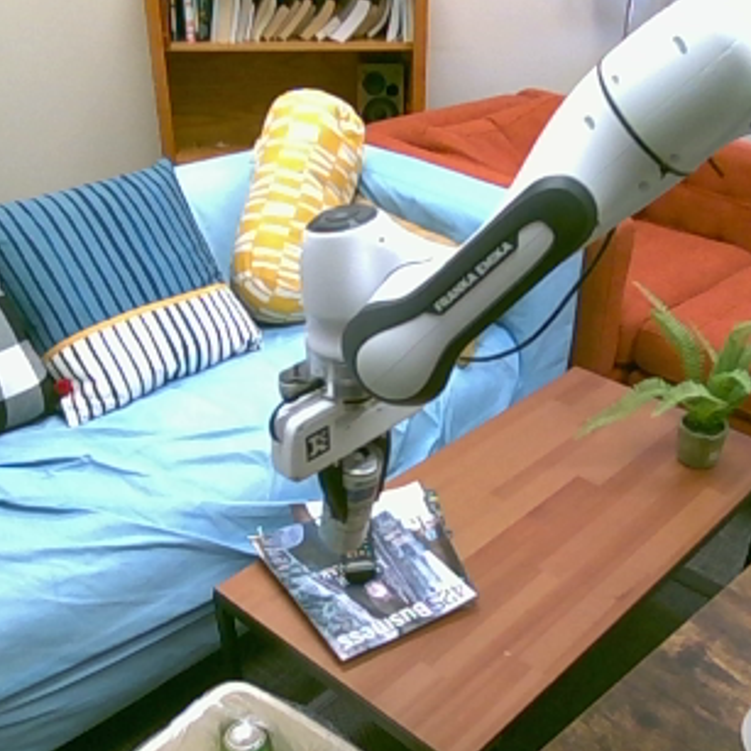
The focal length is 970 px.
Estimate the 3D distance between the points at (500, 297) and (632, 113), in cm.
16.6
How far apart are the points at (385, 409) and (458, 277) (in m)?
0.288
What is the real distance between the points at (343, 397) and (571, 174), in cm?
33.7
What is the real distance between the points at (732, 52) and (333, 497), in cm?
60.2
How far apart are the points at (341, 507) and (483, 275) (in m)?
0.389
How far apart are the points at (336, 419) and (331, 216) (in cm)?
20.6
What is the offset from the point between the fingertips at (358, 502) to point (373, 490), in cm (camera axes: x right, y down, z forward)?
1.7, -1.4, 0.7
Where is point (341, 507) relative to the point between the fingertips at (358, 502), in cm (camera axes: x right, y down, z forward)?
-1.7, 0.5, -3.3
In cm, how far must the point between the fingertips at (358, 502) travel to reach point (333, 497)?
4.4
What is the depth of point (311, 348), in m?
0.960
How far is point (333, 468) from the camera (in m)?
1.032
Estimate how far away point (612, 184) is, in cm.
73.5
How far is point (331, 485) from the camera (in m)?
1.061
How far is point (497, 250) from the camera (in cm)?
75.6
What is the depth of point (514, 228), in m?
0.745
